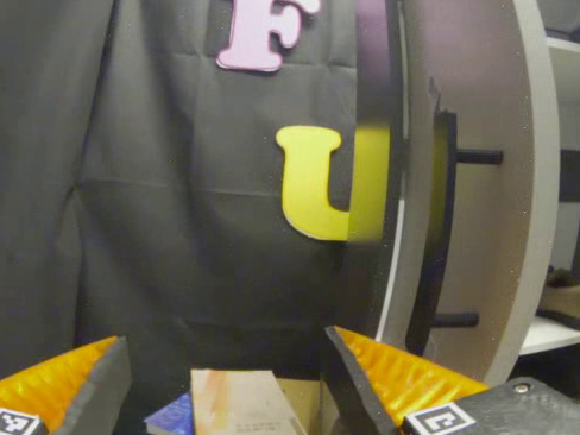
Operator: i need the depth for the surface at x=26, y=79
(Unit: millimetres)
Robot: 676mm
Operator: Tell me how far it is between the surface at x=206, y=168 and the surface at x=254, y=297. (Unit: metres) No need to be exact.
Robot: 0.44m
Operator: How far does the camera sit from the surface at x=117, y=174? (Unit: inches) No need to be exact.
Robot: 38in
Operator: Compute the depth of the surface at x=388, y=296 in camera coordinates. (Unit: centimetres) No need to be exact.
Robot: 43cm
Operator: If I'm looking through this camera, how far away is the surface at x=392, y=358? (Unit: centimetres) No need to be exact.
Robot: 13cm
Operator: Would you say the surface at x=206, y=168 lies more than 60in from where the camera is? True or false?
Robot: false
